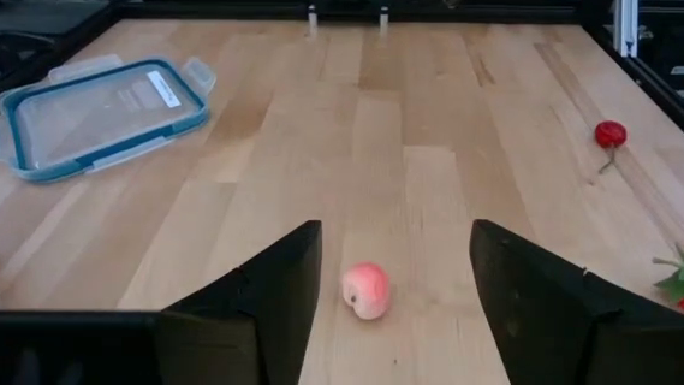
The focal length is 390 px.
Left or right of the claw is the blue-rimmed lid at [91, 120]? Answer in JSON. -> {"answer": "left"}
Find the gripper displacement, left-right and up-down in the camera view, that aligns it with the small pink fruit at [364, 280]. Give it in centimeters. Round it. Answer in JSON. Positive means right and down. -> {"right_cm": -1, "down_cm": 8}
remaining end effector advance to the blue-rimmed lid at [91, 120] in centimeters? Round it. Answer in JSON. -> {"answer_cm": 29}
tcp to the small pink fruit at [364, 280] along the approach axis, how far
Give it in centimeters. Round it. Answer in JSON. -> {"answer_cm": 10}
